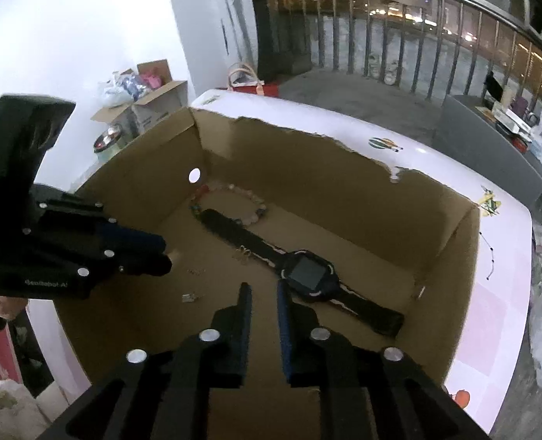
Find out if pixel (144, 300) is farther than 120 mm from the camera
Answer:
Yep
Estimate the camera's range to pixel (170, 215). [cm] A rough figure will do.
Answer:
29 cm or so.
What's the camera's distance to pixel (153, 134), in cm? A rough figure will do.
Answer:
Its depth is about 22 cm.
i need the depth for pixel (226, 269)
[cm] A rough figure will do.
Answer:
Roughly 23 cm.
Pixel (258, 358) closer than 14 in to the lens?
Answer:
Yep
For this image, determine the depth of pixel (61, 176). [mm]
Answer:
The camera is 1051 mm from pixel (61, 176).
